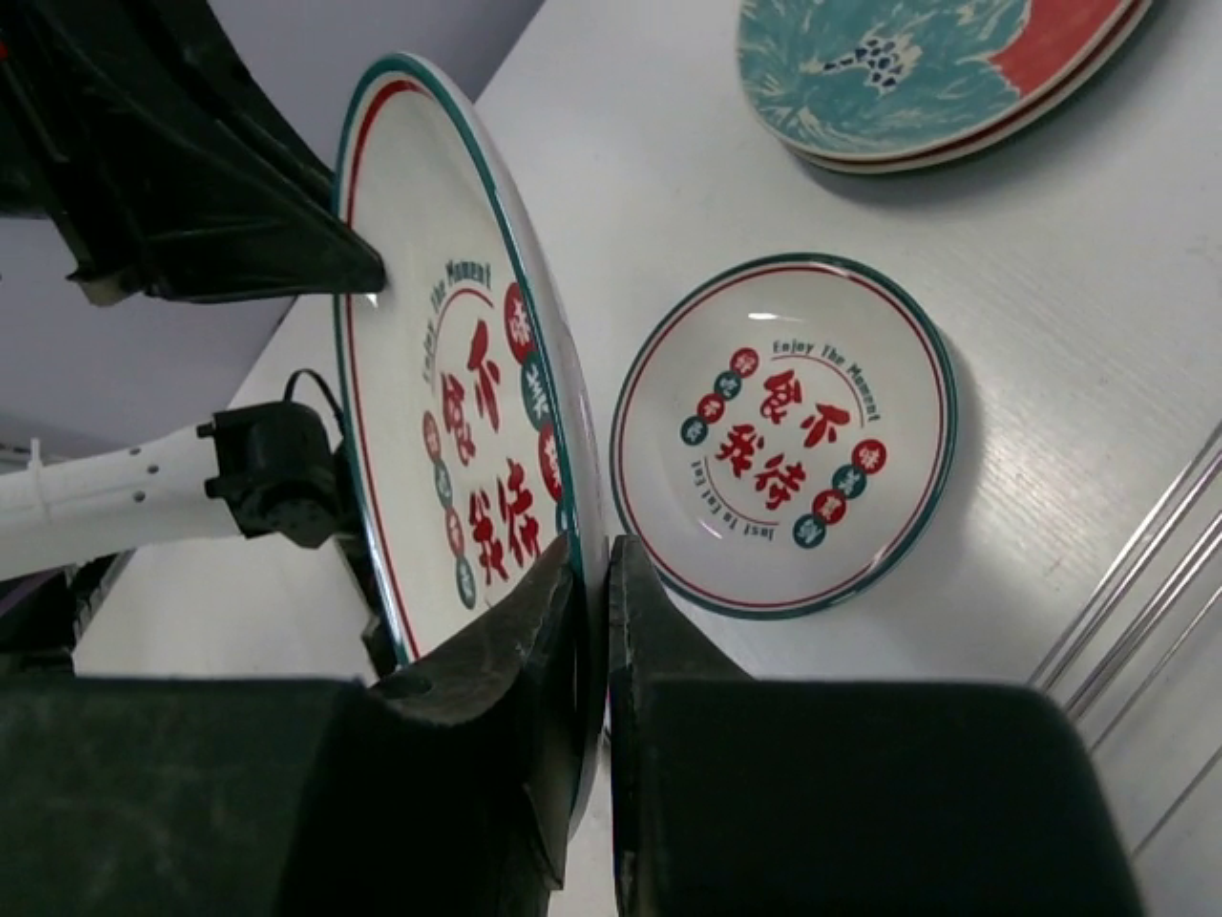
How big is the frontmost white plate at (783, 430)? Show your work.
Actual size: about 19.4 cm
Edges: (783, 255), (783, 616)
Size in the image = 616 - 255 = 361 px
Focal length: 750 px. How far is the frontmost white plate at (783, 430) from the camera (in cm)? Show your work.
Depth = focal length * actual size / size in the image = 750 * 19.4 / 361 = 40.3 cm
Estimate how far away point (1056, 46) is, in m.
0.336
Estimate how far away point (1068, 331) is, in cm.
34.5
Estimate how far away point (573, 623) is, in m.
0.106
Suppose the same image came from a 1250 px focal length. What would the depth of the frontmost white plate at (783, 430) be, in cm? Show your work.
Depth = focal length * actual size / size in the image = 1250 * 19.4 / 361 = 67.2 cm
